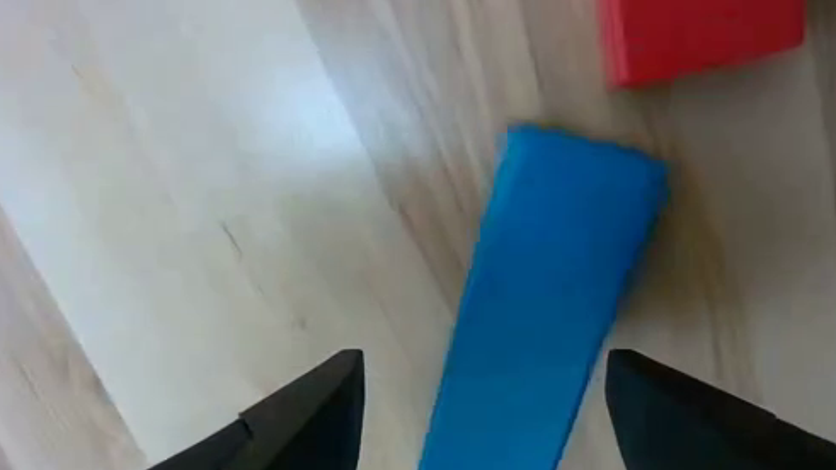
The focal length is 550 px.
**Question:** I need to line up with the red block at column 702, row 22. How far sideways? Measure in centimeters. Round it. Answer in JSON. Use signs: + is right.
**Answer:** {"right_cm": 3}

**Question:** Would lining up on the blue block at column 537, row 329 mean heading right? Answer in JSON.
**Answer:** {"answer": true}

